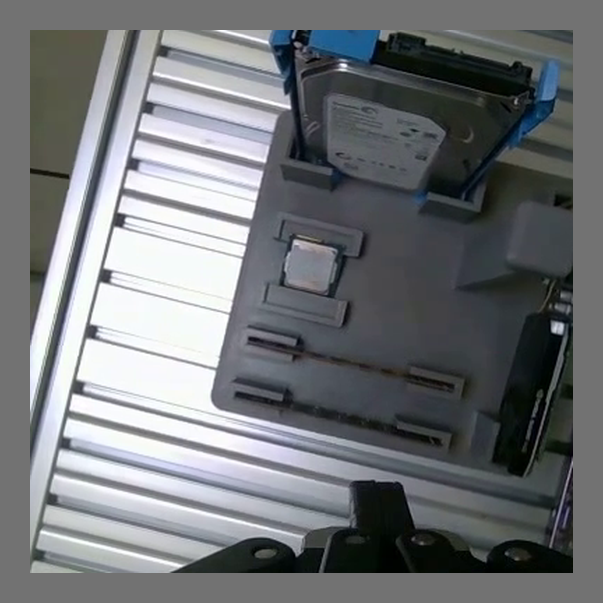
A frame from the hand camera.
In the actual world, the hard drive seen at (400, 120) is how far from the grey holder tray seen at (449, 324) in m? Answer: 0.151
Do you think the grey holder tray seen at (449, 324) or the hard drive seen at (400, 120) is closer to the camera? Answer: hard drive
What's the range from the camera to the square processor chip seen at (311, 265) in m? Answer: 0.360
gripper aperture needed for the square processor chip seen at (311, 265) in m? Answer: 0.035
